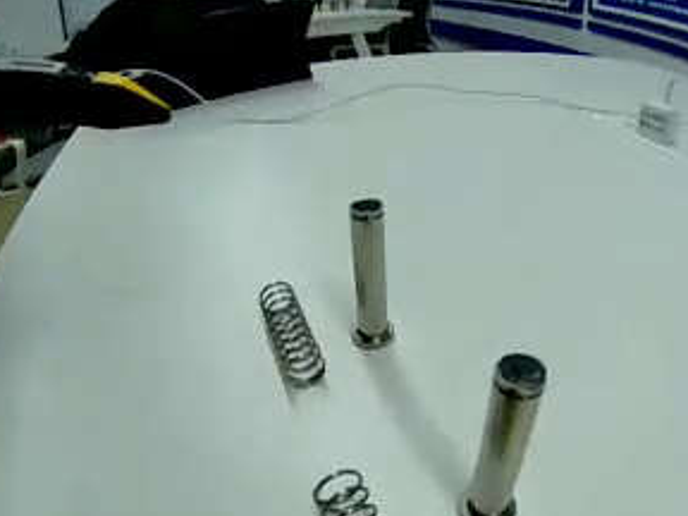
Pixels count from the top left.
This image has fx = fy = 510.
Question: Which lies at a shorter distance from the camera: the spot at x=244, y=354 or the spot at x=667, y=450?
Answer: spot at x=667, y=450

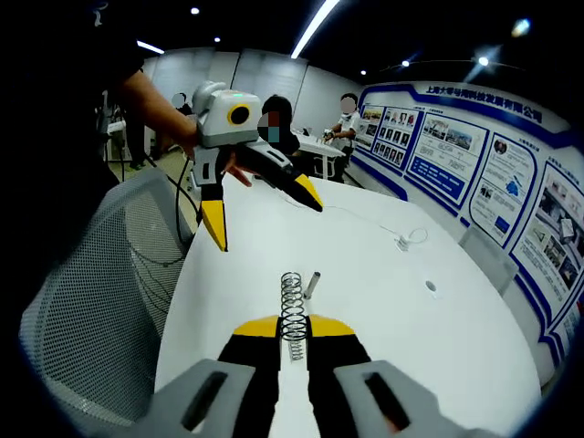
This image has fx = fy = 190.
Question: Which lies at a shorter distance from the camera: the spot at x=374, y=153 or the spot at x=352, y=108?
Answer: spot at x=352, y=108

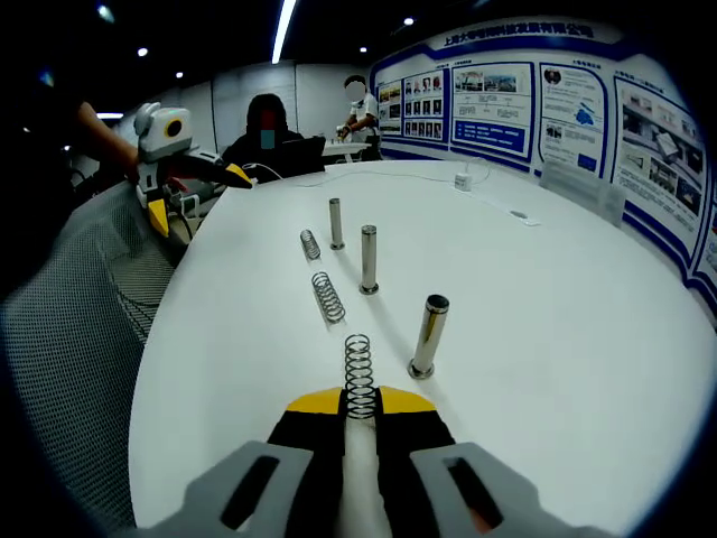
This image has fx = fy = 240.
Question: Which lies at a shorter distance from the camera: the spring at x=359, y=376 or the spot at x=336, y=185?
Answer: spring at x=359, y=376

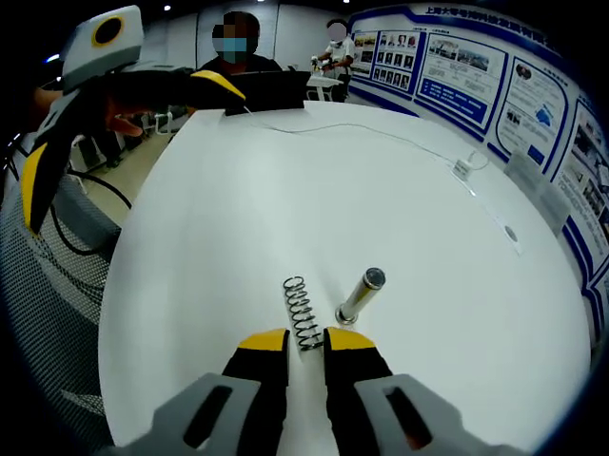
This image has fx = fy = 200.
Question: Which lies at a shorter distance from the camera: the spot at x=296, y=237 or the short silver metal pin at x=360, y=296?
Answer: short silver metal pin at x=360, y=296

